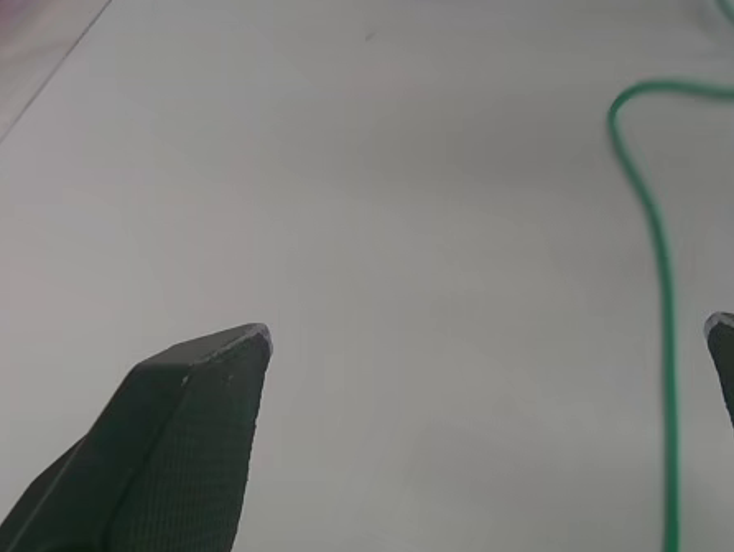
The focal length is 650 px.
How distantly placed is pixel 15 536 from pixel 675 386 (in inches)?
5.38

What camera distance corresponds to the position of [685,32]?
0.213m

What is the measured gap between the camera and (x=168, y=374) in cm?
7.5

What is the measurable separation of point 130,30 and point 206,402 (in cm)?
29.3

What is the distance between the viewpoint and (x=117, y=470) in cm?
6.2

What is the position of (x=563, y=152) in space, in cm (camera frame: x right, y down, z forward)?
(6.2, -3.9, 20.0)

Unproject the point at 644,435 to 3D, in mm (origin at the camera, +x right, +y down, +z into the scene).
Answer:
(63, 37, 143)

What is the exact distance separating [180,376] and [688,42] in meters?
0.209

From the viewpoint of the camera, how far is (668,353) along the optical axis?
0.153 meters

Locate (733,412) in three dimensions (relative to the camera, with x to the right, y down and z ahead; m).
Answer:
(0.053, 0.020, 0.089)

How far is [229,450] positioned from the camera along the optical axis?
8.5 cm

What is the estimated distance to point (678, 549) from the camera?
0.402 feet

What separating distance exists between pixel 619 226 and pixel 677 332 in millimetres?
37

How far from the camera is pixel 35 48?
33.8 centimetres

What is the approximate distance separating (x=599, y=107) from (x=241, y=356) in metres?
0.162

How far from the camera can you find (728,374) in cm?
8.9

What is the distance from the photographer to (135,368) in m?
0.077
